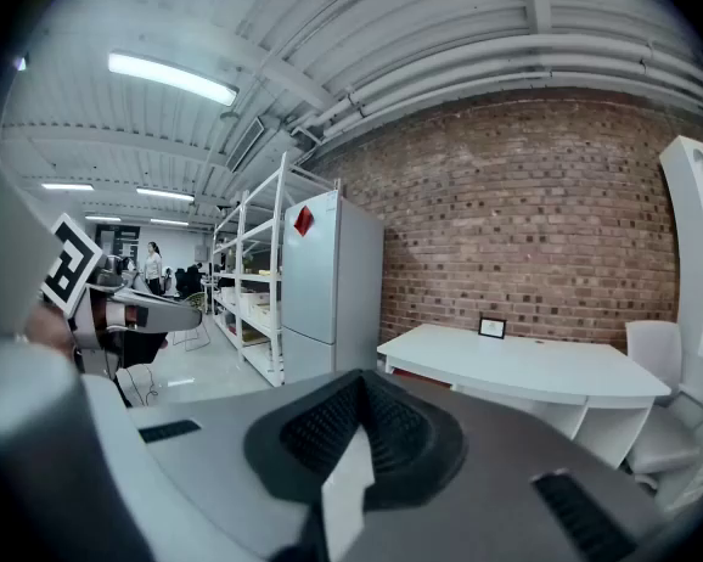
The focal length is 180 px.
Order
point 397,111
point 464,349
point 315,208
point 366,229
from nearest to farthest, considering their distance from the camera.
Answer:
point 464,349 → point 315,208 → point 366,229 → point 397,111

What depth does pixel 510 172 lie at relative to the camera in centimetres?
84.3

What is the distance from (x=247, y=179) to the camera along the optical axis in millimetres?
2699

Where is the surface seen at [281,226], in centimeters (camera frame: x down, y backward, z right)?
(-42.4, -138.3, -55.4)

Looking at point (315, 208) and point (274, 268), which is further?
point (274, 268)

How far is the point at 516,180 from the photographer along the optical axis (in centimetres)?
82.6

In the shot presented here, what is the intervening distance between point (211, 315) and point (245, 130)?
3725 millimetres

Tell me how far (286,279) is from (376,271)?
637 mm

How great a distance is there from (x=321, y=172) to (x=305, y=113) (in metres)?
0.687

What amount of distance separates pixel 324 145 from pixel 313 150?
0.187 metres

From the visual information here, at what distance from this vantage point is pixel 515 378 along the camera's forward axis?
1.496 feet

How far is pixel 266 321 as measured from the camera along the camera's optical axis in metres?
1.412

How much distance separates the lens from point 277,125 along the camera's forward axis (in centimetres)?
169.1

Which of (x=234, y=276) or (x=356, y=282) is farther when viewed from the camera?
(x=234, y=276)

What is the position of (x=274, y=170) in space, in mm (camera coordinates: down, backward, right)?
(-1652, -2448, -1184)

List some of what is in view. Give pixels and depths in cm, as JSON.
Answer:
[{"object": "desk", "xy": [521, 363], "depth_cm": 54.9}]

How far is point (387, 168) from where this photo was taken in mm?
1448

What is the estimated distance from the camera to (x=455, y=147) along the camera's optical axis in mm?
1065
